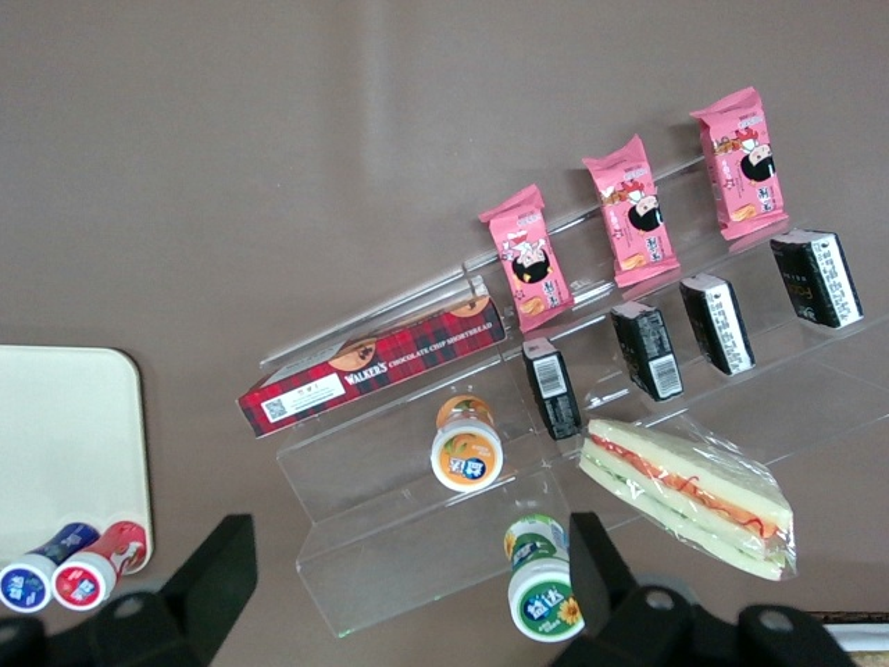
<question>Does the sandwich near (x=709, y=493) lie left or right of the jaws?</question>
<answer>Right.</answer>
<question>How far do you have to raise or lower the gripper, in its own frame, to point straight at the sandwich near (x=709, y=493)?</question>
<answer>Down by 3.1 inches.</answer>
